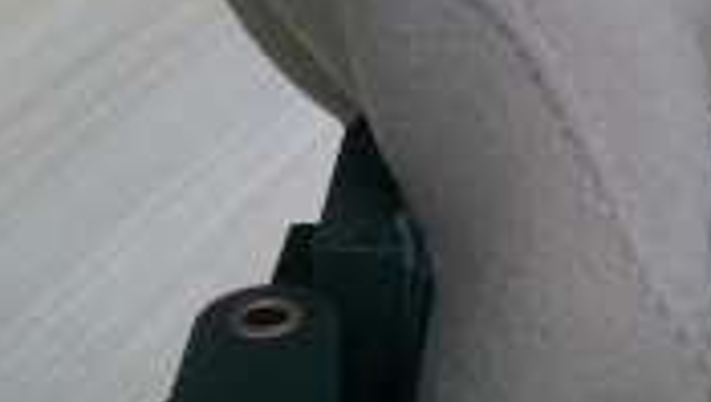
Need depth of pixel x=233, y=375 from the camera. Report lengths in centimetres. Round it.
~7 cm
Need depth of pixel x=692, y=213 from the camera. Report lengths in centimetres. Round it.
~8 cm
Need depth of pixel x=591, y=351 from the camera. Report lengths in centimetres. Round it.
~8 cm
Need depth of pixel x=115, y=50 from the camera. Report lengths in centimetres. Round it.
~33 cm
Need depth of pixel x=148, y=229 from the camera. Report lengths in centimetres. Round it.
~30 cm
